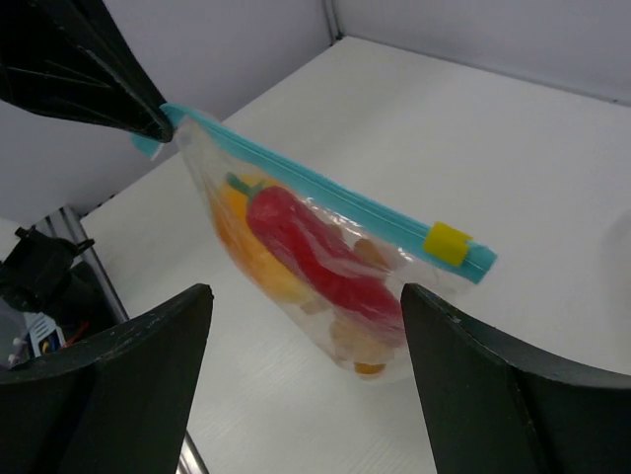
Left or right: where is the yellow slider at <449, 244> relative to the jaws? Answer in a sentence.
With respect to the fingers, the yellow slider at <449, 244> is located on the right.
